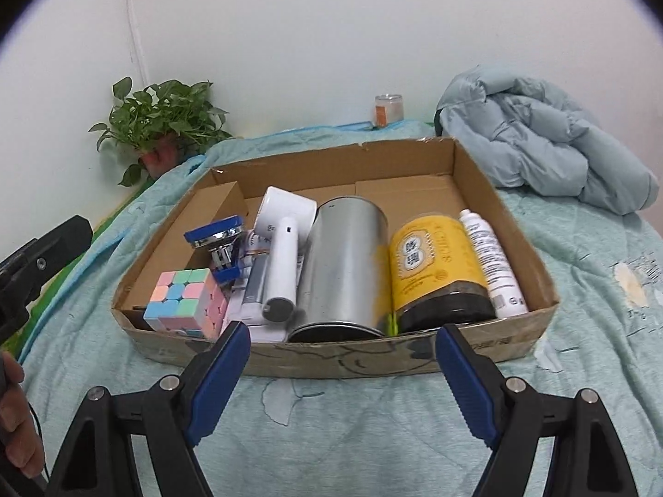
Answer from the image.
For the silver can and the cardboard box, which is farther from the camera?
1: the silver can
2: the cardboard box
2: the cardboard box
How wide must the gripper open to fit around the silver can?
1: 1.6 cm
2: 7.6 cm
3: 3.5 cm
2: 7.6 cm
